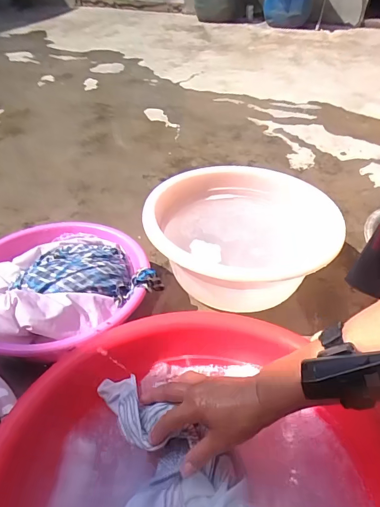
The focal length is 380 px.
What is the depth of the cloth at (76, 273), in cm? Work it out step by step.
Edge pixels: (29, 265), (163, 286)
Real size ≈ 25.3 cm
Size in the image = √((163 − 29)² + (286 − 265)²) = 136 px
Distance from the camera = focal length × real size ÷ size in the image = 380 × 25.3 ÷ 136 = 70.7 cm
